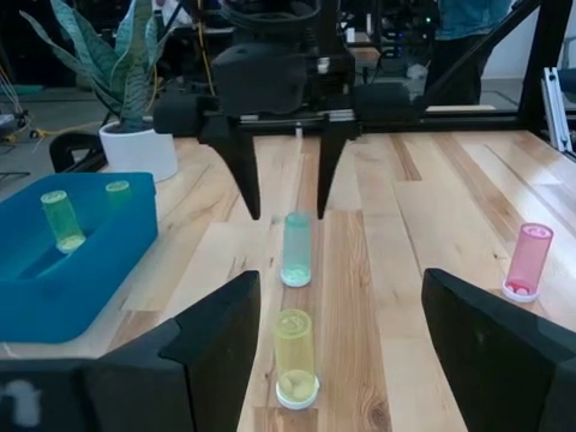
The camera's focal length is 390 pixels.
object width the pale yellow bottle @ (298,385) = 0.9 inches
